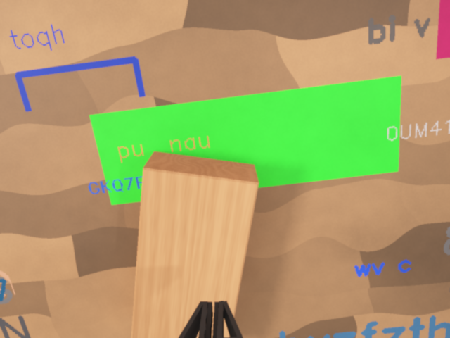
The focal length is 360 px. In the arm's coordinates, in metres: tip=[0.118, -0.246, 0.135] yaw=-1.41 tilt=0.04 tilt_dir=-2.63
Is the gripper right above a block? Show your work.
Block: pixel (190, 239)
Going straight down, the gripper lands at: (215, 256)
Gap right in the image ≈ -0.012 m
Gap up in the image ≈ 0.011 m
Image right, in the arm's axes = (cos(yaw), sin(yaw)) = (cos(-1.41), sin(-1.41)) = (0.160, -0.987)
Image up, in the arm's axes = (-sin(yaw), cos(yaw)) = (0.987, 0.160)
Move = gap right * image right + gap up * image up = -0.012 * (0.160, -0.987) + 0.011 * (0.987, 0.160) = (0.009, 0.014) m
Target = tip + move = (0.118, -0.246) + (0.009, 0.014) = (0.127, -0.232) m
Length of the move = sqrt(0.009^2 + 0.014^2) = 0.017 m
Lined up (within 0.02 m)? 0.017 < 0.02, so yes
